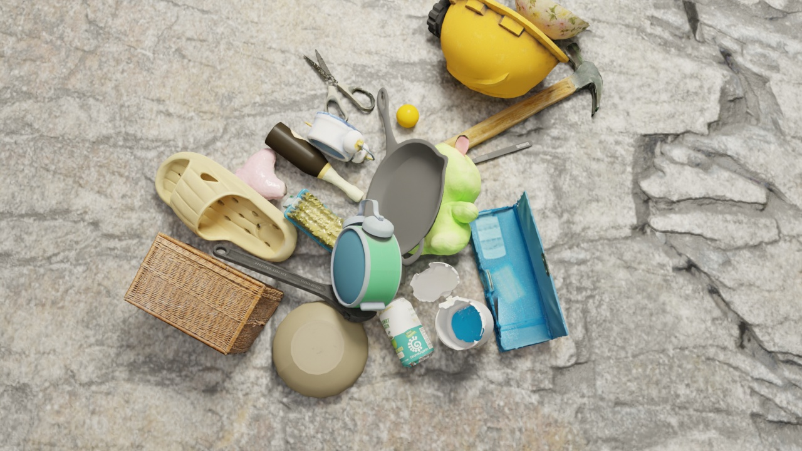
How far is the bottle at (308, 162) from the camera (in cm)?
96.1
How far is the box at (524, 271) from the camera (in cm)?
89.6
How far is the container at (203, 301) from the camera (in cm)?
87.4
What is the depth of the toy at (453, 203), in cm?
92.3
